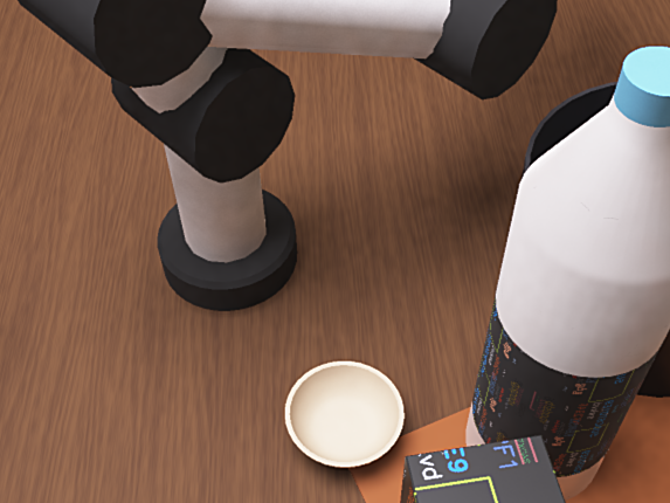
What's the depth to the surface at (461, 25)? 51.9 cm
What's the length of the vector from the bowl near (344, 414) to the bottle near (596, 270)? 26.2 cm
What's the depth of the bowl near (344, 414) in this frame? 59.6 cm
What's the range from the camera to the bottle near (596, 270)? 38.0 cm
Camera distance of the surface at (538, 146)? 62.8 cm
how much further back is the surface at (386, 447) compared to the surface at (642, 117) 20.9 cm
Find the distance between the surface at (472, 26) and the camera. 51.5 cm
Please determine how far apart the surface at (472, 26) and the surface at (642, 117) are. 18.9 cm
